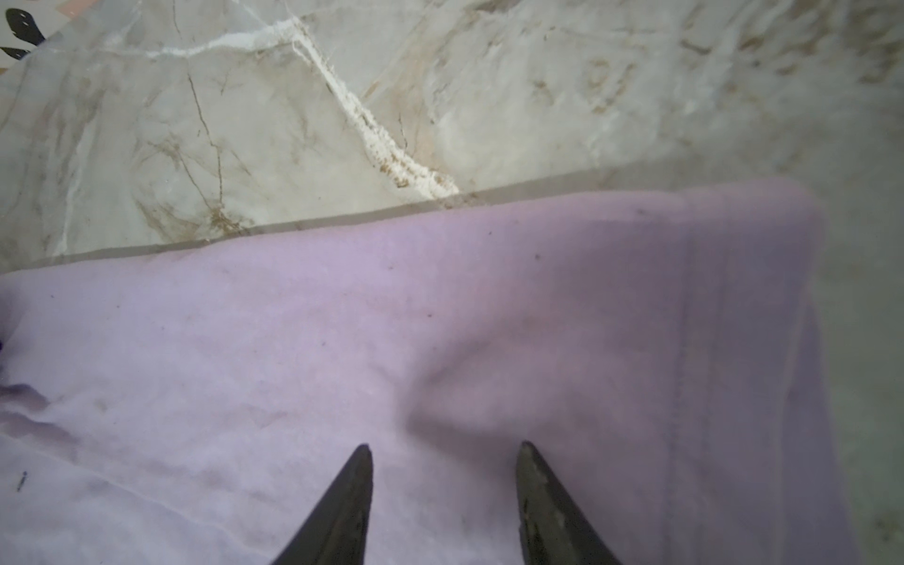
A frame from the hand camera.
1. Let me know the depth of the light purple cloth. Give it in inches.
3.4
